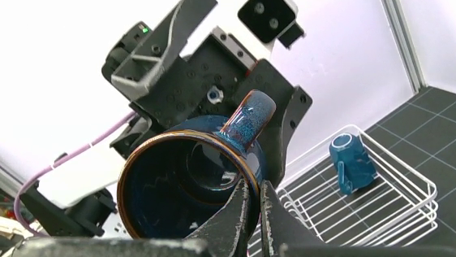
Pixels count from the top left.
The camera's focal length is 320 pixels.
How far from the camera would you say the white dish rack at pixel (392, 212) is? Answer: 65.3 centimeters
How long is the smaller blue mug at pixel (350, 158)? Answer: 12.6 centimeters
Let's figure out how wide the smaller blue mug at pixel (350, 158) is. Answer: 7.9 centimeters
